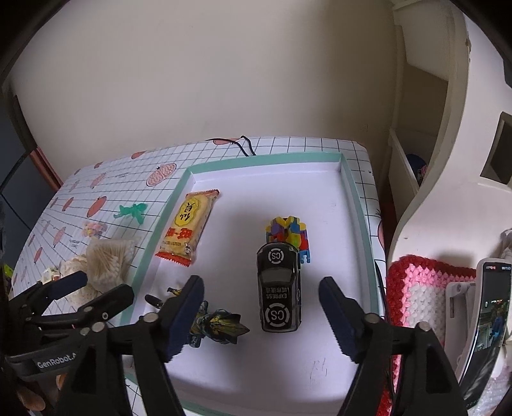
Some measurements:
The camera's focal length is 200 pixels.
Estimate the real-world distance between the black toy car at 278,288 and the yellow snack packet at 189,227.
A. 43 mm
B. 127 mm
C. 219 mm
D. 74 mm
B. 127 mm
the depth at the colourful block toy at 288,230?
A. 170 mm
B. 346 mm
A. 170 mm
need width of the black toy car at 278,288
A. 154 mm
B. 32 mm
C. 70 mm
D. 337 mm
B. 32 mm
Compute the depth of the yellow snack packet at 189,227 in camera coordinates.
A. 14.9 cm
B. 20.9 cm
B. 20.9 cm
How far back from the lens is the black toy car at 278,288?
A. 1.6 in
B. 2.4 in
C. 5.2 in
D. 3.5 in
C. 5.2 in
